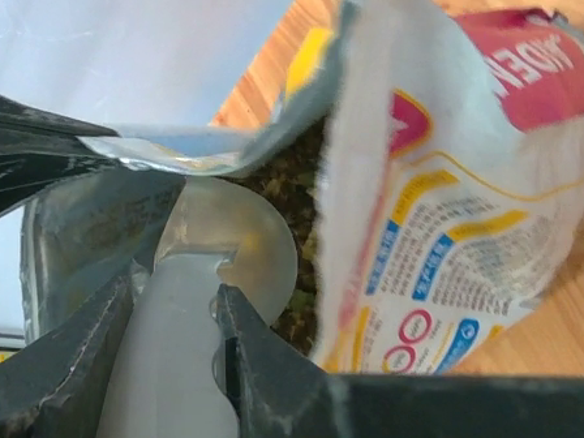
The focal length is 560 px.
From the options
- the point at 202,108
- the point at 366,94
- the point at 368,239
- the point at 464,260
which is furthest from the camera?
the point at 202,108

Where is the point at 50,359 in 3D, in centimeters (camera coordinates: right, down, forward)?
(-4.0, 2.3, 8.6)

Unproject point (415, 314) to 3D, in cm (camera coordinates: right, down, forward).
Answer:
(5.4, 4.3, 26.2)

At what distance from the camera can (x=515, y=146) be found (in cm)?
21.0

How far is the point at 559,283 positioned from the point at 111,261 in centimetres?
27.4

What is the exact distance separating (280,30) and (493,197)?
17.65 inches

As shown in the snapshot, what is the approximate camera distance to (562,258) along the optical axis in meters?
0.294

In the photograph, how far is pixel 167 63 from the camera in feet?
2.106

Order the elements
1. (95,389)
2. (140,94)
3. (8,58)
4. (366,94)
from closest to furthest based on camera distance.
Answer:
(95,389), (366,94), (8,58), (140,94)

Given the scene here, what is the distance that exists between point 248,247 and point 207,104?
54.1cm

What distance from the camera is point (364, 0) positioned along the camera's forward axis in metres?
0.159

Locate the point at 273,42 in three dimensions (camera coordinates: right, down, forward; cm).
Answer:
(-2.3, -19.5, 62.2)

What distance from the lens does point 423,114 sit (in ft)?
0.638

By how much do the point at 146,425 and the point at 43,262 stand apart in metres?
0.168

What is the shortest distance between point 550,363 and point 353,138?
255mm

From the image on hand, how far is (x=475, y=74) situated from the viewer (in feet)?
0.639

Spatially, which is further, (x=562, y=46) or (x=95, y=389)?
(x=562, y=46)

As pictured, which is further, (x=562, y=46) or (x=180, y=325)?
(x=562, y=46)

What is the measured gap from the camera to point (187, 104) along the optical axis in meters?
0.695

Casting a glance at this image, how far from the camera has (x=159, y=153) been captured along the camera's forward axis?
206 millimetres

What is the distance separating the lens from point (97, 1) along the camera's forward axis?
556mm

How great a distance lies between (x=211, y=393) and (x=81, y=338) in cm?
2.6

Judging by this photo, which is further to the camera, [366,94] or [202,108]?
[202,108]
